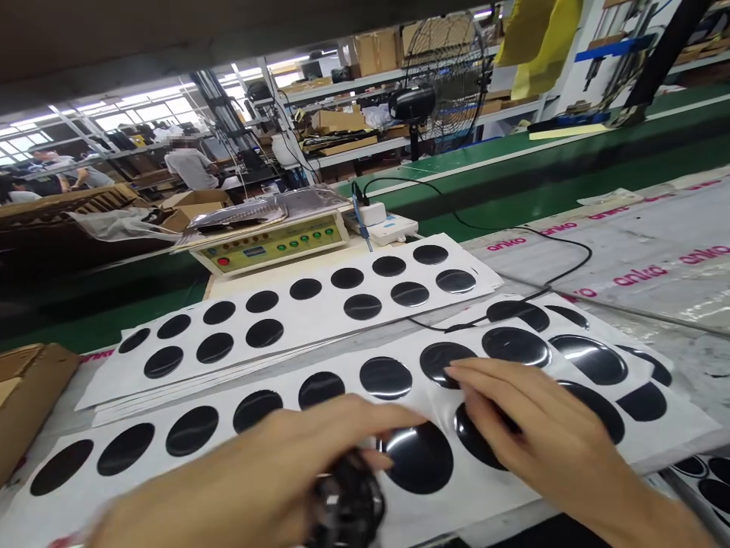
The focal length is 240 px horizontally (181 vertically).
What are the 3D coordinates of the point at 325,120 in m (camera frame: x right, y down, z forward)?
(-0.276, -1.401, 1.604)

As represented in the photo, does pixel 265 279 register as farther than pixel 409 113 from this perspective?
No

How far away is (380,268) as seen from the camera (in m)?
0.358

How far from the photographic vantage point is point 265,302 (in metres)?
0.336

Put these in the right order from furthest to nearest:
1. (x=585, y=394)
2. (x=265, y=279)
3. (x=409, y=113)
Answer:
(x=409, y=113) > (x=265, y=279) > (x=585, y=394)

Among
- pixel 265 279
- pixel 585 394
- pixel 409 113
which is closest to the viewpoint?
pixel 585 394

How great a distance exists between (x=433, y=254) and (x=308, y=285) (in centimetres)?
19.8

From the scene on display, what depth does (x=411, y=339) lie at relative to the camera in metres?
0.273

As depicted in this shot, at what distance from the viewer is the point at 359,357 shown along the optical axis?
0.250 metres

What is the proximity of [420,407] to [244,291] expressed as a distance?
12.22 inches

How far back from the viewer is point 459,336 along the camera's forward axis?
26.7 centimetres

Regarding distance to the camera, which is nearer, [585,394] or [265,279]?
[585,394]

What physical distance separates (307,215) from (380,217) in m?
0.138

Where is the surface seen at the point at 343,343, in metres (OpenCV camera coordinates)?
(-0.028, 0.114, 0.295)

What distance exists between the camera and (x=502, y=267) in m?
0.358

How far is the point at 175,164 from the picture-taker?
2.432 metres

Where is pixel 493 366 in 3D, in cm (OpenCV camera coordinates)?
(9.1, 8.7, 17.8)

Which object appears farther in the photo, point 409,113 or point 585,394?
point 409,113

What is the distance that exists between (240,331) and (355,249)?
0.242m

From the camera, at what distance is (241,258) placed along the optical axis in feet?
1.322

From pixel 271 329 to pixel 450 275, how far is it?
25.9cm

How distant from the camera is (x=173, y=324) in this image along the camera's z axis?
0.333 metres

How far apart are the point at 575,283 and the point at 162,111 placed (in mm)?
8603
